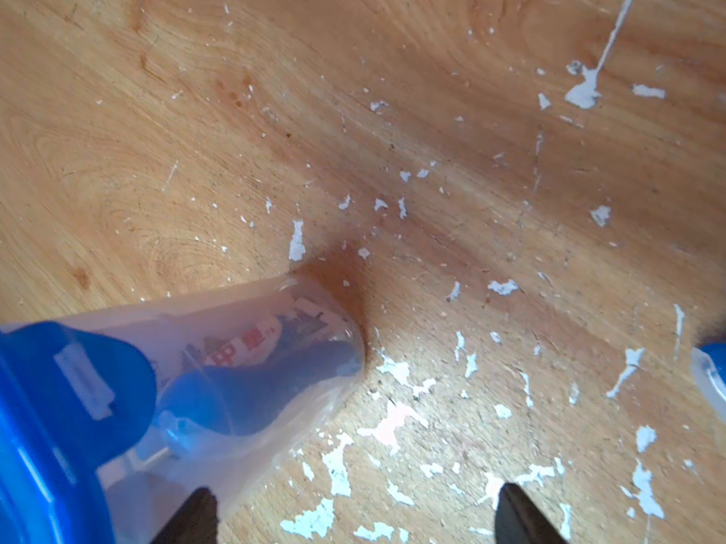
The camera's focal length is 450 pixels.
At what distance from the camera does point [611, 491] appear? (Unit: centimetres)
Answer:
17.9
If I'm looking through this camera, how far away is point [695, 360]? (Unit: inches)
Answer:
6.2
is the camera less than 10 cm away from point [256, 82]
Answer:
No.
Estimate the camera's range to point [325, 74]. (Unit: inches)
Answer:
8.3
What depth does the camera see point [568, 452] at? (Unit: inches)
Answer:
7.3
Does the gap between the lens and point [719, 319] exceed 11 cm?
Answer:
Yes.
